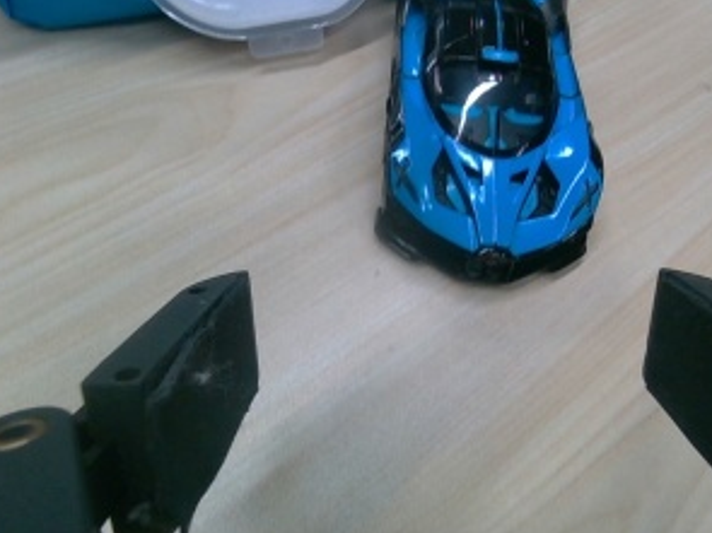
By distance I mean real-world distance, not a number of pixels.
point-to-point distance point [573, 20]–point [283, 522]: 23.5 cm
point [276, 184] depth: 17.2 cm
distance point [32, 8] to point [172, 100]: 5.8 cm
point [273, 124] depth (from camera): 18.6 cm
